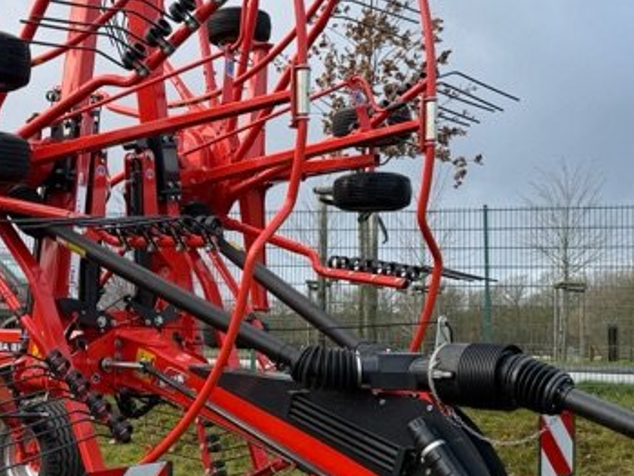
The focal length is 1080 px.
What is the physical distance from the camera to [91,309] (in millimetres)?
4850

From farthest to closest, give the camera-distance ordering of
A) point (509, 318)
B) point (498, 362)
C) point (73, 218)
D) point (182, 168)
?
1. point (509, 318)
2. point (182, 168)
3. point (73, 218)
4. point (498, 362)

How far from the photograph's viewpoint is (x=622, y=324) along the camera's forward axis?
38.3ft

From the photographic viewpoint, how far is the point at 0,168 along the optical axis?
13.9 feet

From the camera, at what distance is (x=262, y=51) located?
706 cm

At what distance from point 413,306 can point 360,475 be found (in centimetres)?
1049

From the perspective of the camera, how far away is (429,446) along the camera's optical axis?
3.30m

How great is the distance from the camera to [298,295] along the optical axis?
506cm

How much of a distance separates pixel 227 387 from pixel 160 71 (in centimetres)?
228

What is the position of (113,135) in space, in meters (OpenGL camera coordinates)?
(-0.87, 0.44, -4.58)

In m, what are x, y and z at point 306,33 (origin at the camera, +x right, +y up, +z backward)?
(-0.04, 0.63, -3.37)

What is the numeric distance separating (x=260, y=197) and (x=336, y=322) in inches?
58.0

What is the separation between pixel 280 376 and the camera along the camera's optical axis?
3743 mm

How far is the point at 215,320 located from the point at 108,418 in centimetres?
68

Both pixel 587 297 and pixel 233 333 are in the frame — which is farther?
pixel 587 297

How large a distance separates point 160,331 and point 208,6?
4.90 ft

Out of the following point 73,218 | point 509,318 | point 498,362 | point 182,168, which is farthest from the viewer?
point 509,318

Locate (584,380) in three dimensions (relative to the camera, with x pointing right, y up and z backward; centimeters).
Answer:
(268, -145, -1125)

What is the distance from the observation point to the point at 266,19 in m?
7.04

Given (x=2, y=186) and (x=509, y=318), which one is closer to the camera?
(x=2, y=186)

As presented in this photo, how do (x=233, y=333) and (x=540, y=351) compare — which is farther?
(x=540, y=351)

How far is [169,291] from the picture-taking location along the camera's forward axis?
13.0 feet

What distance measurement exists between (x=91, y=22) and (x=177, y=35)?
2.25 feet
